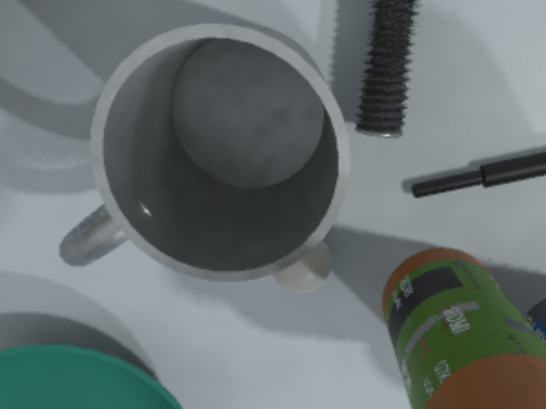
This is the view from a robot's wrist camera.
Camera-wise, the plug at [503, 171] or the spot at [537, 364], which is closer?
the spot at [537, 364]
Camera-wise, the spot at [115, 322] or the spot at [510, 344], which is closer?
the spot at [510, 344]
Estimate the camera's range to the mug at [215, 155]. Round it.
0.26 metres
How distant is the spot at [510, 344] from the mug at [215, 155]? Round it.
0.14 metres
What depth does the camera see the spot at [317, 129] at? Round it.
0.26 metres
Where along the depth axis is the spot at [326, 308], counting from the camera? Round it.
0.28 metres
